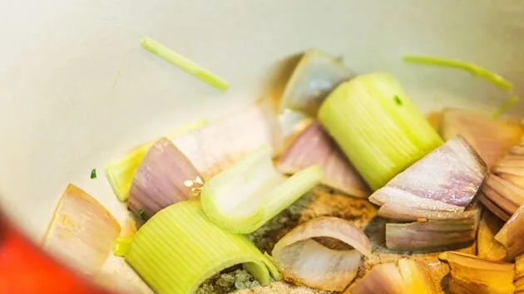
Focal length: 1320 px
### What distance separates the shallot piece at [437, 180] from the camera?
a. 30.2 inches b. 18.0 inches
b

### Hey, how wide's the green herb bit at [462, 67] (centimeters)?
0.3 centimeters

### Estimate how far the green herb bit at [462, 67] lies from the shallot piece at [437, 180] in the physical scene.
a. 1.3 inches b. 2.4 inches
b

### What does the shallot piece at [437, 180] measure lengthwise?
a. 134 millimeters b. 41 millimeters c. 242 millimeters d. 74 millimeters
b

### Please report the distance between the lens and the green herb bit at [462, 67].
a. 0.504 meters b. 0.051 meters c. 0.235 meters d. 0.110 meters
a

